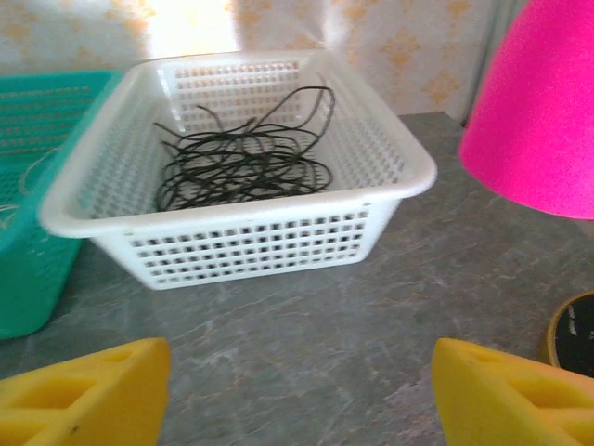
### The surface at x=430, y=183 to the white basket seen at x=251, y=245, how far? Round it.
Roughly 13 centimetres

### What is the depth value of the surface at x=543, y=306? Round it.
Roughly 29 centimetres

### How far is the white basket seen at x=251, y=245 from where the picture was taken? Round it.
Roughly 26 centimetres

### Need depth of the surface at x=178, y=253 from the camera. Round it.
Roughly 26 centimetres

